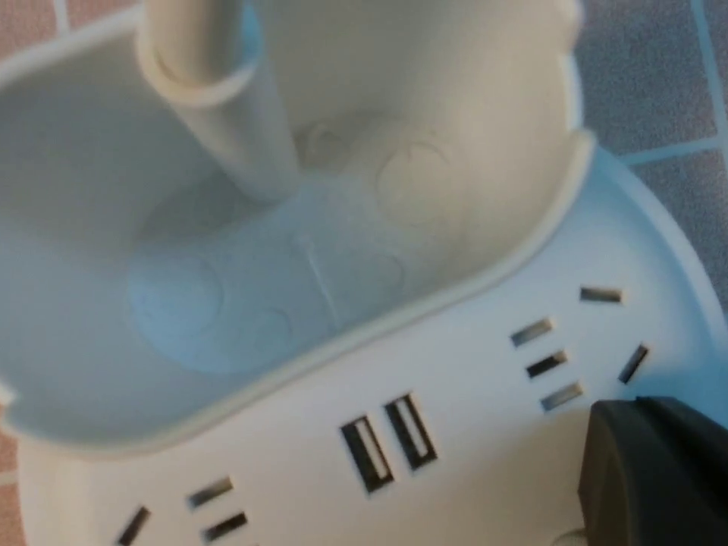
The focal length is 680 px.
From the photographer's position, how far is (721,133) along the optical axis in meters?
0.144

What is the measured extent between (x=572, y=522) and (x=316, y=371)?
0.162ft

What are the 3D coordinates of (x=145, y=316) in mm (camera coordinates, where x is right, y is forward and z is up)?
(-37, 116, -7)

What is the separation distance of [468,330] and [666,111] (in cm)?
7.0

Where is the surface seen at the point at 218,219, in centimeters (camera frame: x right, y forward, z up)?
(-2.6, 12.2, 0.9)

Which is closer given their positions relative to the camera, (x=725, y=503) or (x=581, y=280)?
(x=725, y=503)

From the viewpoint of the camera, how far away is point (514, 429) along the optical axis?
0.372 ft

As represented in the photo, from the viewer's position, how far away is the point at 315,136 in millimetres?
123

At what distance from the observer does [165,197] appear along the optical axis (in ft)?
0.385

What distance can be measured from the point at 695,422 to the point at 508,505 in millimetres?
32

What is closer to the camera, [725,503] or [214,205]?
[725,503]

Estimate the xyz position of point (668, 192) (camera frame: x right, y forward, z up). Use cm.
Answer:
(6.4, 14.4, 1.7)

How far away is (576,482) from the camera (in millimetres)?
114

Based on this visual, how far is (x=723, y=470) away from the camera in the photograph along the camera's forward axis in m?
0.090

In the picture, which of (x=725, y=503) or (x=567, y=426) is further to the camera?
(x=567, y=426)

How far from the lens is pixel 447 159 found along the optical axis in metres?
0.121

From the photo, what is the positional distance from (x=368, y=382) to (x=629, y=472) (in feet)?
0.137

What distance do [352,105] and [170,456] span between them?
0.217 feet

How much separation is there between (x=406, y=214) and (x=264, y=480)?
0.052m

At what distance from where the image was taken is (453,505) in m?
0.113

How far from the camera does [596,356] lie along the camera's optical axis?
11.4 cm
